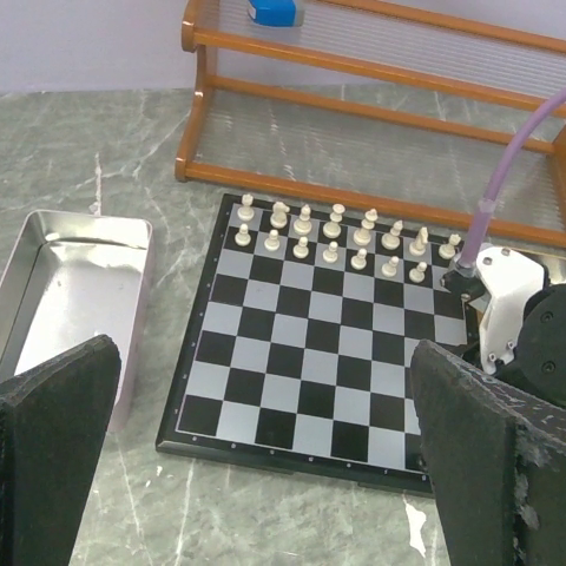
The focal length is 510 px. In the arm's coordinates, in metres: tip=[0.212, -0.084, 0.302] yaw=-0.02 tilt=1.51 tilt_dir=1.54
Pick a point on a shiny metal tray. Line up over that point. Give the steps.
Shiny metal tray: pixel (74, 280)
Spot straight below the gripper: (214, 532)
Error right in the image ≈ -0.154 m
Error up in the image ≈ 0.219 m
Image right, in the arm's axes = (cos(yaw), sin(yaw)) = (cos(-0.02), sin(-0.02)) = (1.000, -0.020)
Image up, in the arm's axes = (-sin(yaw), cos(yaw)) = (0.020, 1.000)
Move = error right × image right + error up × image up = -0.154 × (1.000, -0.020) + 0.219 × (0.020, 1.000) = (-0.150, 0.222) m
New position = tip + move = (0.212, -0.084) + (-0.150, 0.222) = (0.062, 0.138) m
Length of the move = √((-0.150)² + 0.222²) = 0.268 m
Lined up already (within 0.02 m)? 0.268 ≥ 0.02, so no
